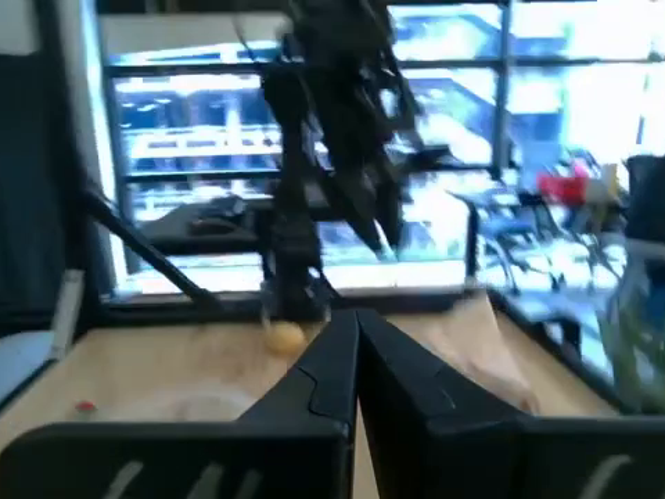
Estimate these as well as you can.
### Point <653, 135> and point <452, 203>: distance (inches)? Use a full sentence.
Point <653, 135> and point <452, 203> sit about 63.5 in from each other.

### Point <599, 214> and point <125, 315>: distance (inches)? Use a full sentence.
Point <599, 214> and point <125, 315> sit about 109.4 in from each other.

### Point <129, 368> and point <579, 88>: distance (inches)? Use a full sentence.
Point <129, 368> and point <579, 88> sit about 149.7 in from each other.

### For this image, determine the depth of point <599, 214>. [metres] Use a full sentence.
The range from the camera to point <599, 214> is 2.724 m.

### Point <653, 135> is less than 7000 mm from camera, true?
yes

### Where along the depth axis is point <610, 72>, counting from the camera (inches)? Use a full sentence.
Point <610, 72> appears at a camera distance of 133.4 in.

